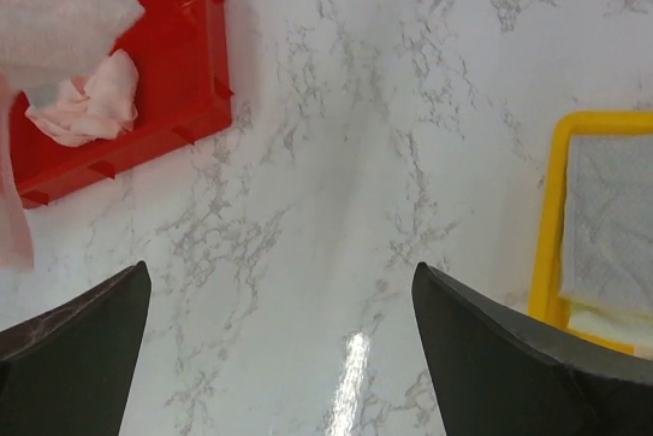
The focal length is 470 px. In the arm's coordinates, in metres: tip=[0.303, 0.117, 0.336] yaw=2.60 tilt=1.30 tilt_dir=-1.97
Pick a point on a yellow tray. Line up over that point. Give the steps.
Yellow tray: at (547, 306)
Where the gripper would land: (450, 358)
Error right in the picture ≈ 0.083 m
Error up in the picture ≈ 0.028 m
Picture right, in the arm's axes = (cos(yaw), sin(yaw)) = (cos(2.60), sin(2.60)) = (-0.857, 0.516)
Picture up, in the arm's axes = (-sin(yaw), cos(yaw)) = (-0.516, -0.857)
Move = error right × picture right + error up × picture up = 0.083 × (-0.857, 0.516) + 0.028 × (-0.516, -0.857) = (-0.086, 0.019) m
Target = tip + move = (0.303, 0.117) + (-0.086, 0.019) = (0.217, 0.136) m
Length of the move = √((-0.086)² + 0.019²) = 0.088 m
Lined up already (within 0.02 m)? 0.088 ≥ 0.02, so no
